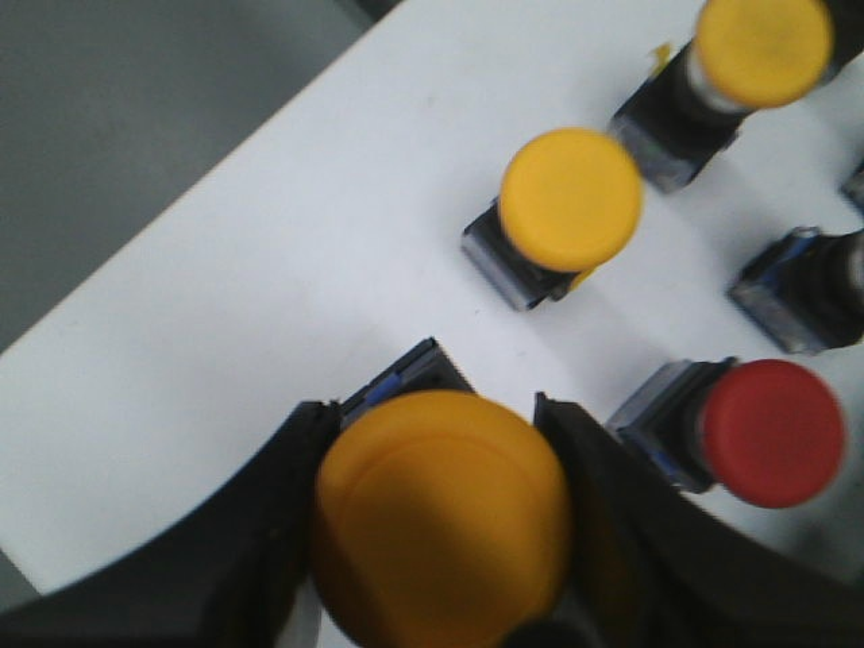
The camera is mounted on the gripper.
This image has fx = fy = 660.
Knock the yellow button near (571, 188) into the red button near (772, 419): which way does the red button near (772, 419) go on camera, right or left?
right
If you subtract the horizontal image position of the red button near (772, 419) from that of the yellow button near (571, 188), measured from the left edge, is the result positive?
no
